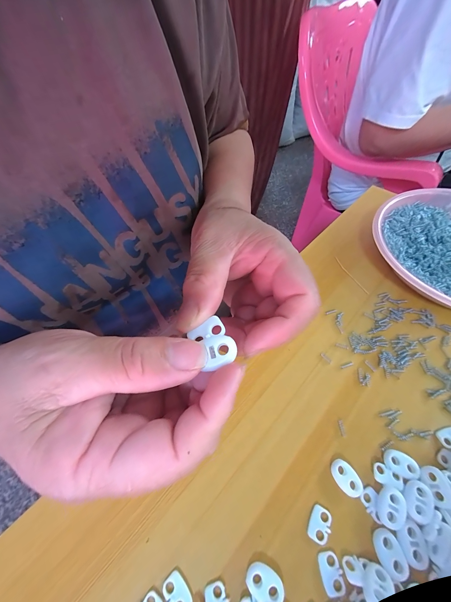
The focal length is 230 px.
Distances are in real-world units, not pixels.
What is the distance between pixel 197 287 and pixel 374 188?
39.4cm

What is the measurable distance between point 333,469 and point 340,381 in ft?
0.217

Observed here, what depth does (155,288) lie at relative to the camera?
0.217 m

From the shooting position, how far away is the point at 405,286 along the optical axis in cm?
25.0

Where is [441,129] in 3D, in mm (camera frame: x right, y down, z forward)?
(413, -327, 436)

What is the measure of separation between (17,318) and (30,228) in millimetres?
57

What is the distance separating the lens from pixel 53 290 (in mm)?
150

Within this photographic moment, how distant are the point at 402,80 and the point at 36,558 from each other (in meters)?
0.723

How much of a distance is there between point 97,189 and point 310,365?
221 mm

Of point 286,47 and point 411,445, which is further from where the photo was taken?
point 286,47

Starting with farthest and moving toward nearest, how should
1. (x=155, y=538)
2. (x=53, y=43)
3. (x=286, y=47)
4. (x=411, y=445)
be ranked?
(x=286, y=47) → (x=411, y=445) → (x=155, y=538) → (x=53, y=43)

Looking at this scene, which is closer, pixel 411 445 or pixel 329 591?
pixel 329 591

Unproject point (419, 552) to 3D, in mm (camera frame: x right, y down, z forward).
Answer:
(118, 153, 139)

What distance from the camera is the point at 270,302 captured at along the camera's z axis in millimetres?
131

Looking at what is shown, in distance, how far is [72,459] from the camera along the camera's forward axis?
3.09 inches

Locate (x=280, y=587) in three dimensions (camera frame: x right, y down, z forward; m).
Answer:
(0.033, 0.169, 0.135)

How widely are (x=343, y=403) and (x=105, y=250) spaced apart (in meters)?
0.227

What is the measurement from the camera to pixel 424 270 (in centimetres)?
23.8

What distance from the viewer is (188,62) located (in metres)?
0.165

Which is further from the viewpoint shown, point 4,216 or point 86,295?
point 86,295

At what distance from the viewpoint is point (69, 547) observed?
15.1 cm

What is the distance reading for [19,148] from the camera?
126mm

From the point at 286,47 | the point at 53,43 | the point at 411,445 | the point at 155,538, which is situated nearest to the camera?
the point at 53,43
